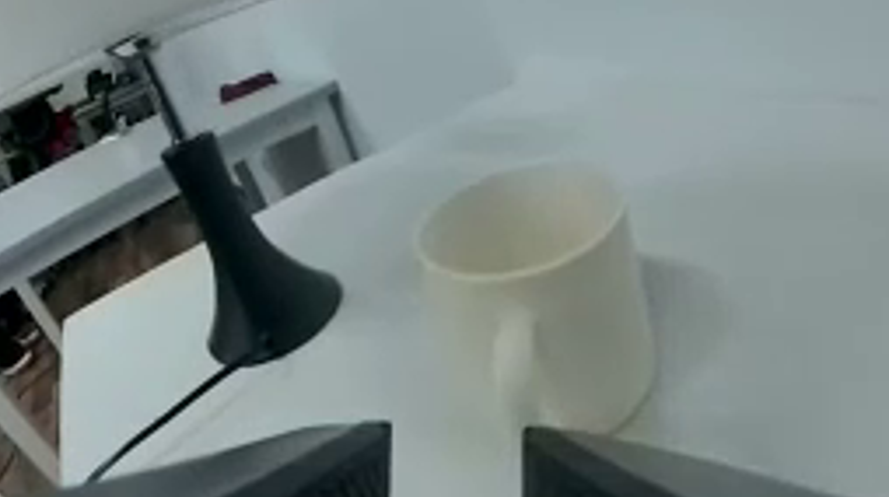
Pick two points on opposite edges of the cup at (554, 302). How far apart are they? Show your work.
Actual size ≈ 6.6 cm
Endpoints: (461, 326), (641, 281)
Apparent size = √((641 − 461)² + (326 − 281)²) = 186 px
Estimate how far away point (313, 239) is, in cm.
43.2
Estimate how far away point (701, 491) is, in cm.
7.2
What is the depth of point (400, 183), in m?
0.497
